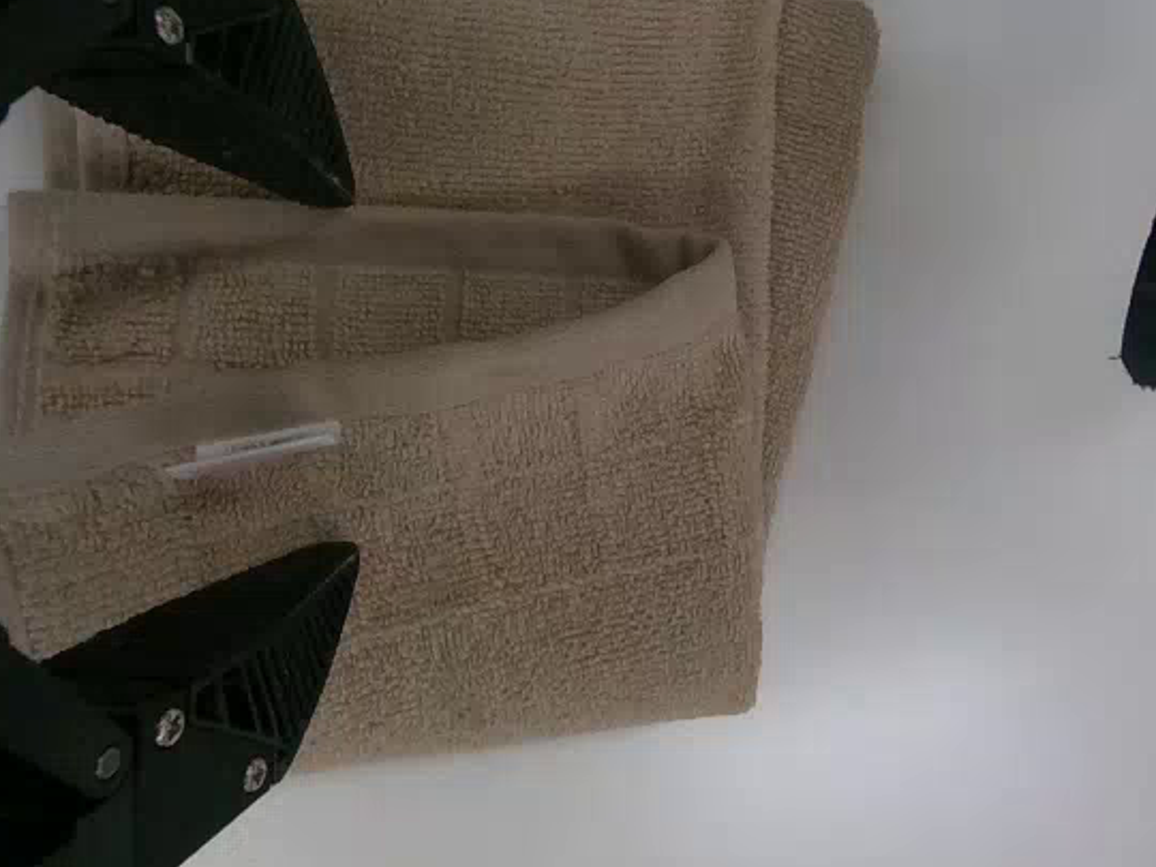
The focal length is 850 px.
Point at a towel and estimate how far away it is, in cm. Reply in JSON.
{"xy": [553, 328], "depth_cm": 22.1}
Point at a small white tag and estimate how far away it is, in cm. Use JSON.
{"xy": [219, 457], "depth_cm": 18.8}
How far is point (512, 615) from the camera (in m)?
0.223
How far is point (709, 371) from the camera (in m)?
0.235
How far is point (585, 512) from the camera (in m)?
0.229
